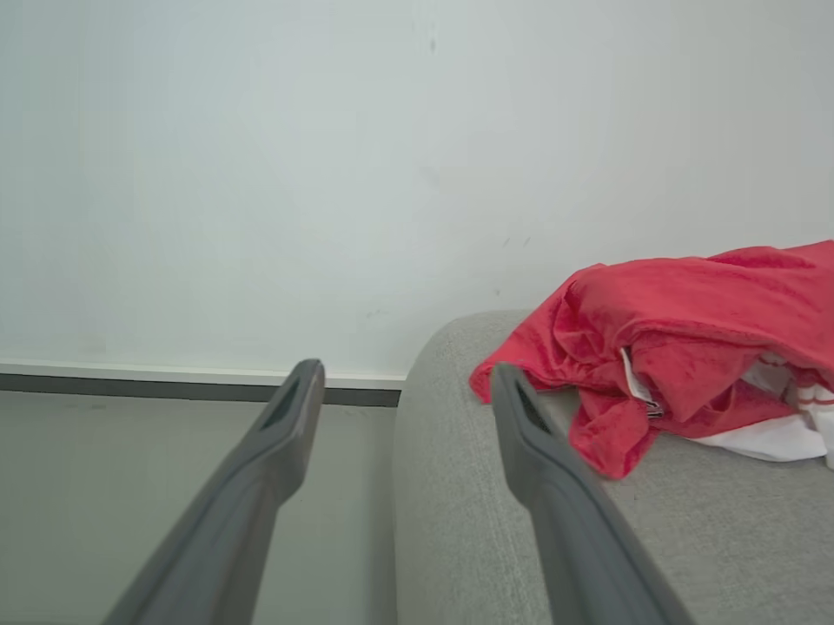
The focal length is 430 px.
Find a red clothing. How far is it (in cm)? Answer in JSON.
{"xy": [699, 313], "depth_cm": 23.9}
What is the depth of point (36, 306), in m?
0.672
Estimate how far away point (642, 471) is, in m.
0.263
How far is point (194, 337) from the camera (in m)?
0.719
